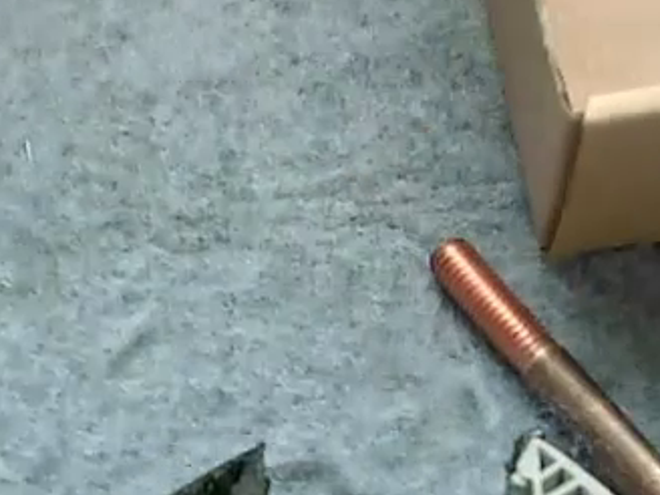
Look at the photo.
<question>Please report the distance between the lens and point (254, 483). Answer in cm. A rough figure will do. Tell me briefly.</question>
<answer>Point (254, 483) appears at a camera distance of 12cm.</answer>
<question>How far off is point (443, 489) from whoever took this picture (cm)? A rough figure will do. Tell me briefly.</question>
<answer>Point (443, 489) sits 17cm from the camera.</answer>
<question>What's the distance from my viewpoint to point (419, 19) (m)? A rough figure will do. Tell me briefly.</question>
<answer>Point (419, 19) appears at a camera distance of 0.21m.</answer>
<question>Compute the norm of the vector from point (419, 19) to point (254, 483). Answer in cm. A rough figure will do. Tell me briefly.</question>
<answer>Straight-line distance, point (419, 19) to point (254, 483): 12cm.</answer>
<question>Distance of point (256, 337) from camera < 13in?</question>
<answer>yep</answer>
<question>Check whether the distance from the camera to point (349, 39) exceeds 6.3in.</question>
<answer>yep</answer>
